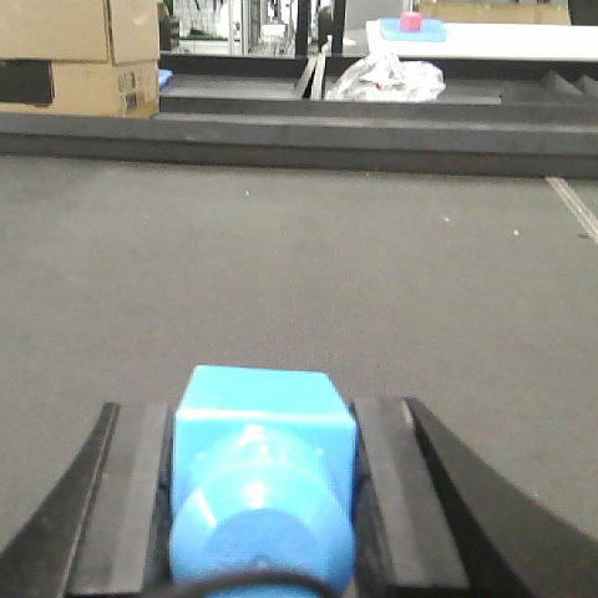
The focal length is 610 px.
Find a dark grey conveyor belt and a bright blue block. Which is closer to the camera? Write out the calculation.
Dark grey conveyor belt: at (232, 262), depth: about 78.8 cm
Bright blue block: at (261, 430), depth: about 10.2 cm
Depths: 10.2 < 78.8
Closer to the camera: bright blue block
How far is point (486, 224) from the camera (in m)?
0.877
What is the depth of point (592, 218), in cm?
90.0
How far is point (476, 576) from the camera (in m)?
0.074
